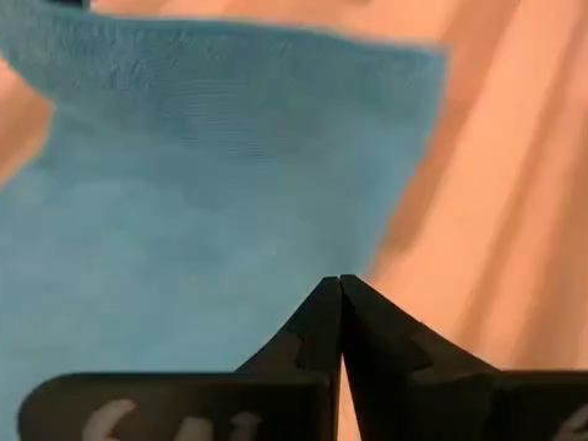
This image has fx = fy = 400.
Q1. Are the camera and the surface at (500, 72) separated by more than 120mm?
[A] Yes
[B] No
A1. [A]

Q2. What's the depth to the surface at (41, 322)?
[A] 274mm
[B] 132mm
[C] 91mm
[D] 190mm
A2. [D]

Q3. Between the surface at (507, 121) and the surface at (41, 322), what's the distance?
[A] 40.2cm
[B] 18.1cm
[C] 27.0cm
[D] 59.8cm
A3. [C]

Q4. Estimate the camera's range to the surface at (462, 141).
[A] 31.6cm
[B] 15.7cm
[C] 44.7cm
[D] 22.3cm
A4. [D]

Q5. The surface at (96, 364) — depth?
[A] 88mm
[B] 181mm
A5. [B]

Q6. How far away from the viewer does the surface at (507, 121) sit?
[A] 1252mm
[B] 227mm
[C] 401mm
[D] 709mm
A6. [B]

